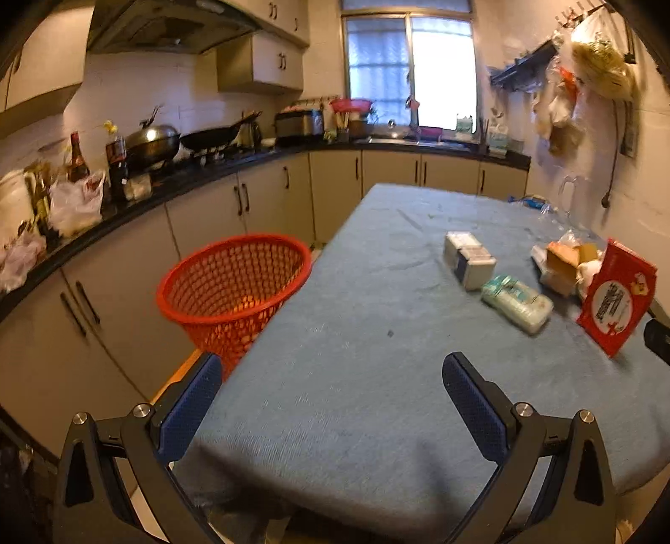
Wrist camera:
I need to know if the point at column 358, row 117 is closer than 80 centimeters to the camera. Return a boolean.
false
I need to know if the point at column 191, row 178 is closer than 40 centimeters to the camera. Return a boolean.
false
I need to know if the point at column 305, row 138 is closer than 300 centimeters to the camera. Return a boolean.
true
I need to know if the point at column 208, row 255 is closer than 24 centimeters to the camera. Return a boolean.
false
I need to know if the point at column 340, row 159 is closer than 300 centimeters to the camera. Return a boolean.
true
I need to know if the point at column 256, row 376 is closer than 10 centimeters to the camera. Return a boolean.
false
